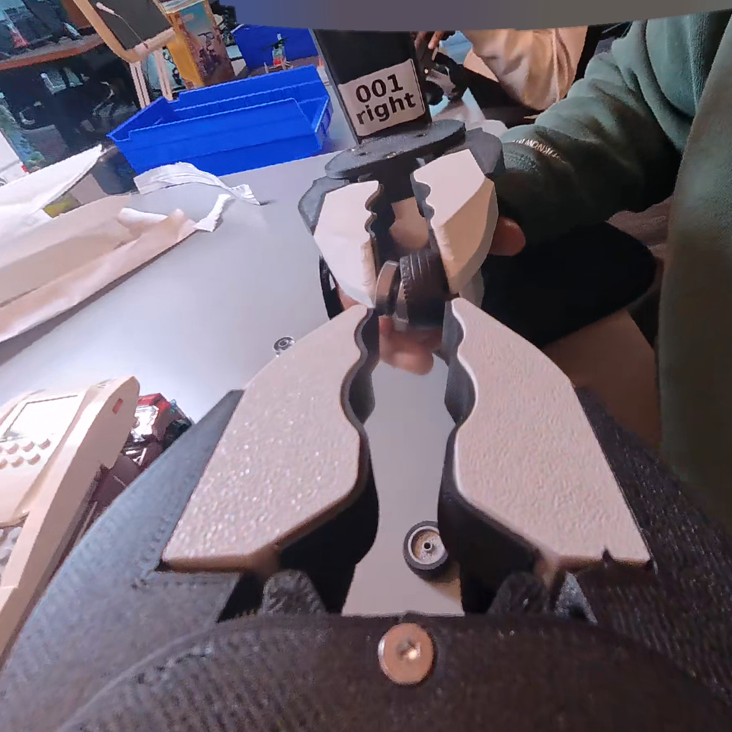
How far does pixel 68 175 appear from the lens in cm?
46.7

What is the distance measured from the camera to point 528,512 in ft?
0.23

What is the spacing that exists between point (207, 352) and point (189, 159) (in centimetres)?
45.3

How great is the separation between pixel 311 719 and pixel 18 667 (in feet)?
0.12

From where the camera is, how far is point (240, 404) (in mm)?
93

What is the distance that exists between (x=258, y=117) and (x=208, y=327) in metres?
0.39

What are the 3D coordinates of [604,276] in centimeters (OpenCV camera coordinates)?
(16.7, -6.3, 29.9)

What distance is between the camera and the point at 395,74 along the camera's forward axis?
21.9 centimetres

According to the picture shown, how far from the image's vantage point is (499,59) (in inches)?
29.47

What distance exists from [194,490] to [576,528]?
0.06 m

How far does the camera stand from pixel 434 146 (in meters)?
0.20

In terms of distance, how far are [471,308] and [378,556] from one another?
6.20 inches

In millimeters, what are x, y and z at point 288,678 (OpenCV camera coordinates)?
(-8, 32, 51)

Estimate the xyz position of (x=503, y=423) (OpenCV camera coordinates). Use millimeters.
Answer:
(26, 10, 84)

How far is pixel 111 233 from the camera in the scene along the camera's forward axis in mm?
529

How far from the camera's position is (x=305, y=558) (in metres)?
0.07

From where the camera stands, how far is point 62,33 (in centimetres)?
317.9
